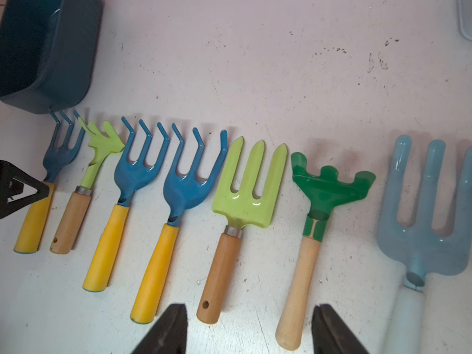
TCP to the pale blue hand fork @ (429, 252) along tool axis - 84mm
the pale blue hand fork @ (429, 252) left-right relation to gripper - right
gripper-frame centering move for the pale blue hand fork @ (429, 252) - right: 141mm, then down: 40mm
